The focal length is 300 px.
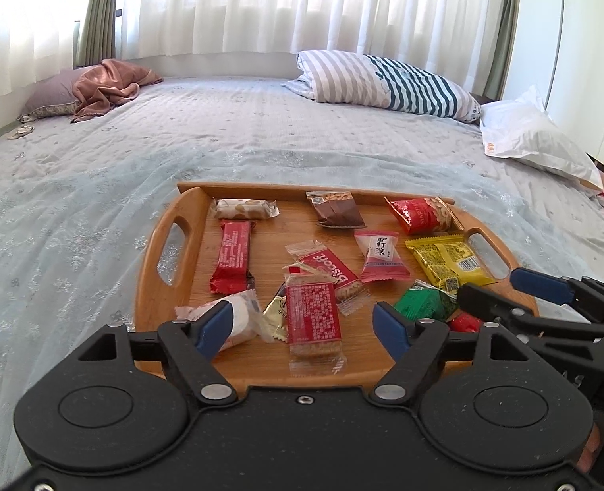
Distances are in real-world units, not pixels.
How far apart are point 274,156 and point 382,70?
0.94 m

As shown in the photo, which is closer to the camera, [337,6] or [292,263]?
[292,263]

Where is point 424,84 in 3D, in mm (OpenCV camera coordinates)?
(569, -745, 1150)

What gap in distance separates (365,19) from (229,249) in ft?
5.10

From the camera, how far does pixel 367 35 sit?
4.097ft

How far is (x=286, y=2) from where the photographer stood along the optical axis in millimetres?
1126

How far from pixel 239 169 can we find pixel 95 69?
1.03 metres

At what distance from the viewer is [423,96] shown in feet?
3.65

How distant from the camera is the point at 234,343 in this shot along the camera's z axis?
19.0 centimetres

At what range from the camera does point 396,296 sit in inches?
10.05

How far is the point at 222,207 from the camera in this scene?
30.7cm

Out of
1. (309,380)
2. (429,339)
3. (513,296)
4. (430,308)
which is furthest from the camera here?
(513,296)

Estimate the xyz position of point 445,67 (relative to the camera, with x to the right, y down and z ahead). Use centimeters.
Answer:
(85.3, -105.0, 137.8)

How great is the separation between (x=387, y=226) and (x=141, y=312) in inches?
10.85

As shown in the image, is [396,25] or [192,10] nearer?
[192,10]

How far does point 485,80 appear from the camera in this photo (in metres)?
1.42

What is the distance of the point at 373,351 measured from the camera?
20.6cm

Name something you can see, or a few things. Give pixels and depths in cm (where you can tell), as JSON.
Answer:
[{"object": "pale blue bedspread", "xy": [88, 174], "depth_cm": 33.5}, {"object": "red biscuit pack", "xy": [313, 315], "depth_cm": 20.8}, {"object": "gold wrapper", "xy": [276, 313], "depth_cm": 22.0}, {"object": "red bar", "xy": [466, 323]}, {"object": "white-wrapped snack", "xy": [242, 317], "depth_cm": 19.6}]
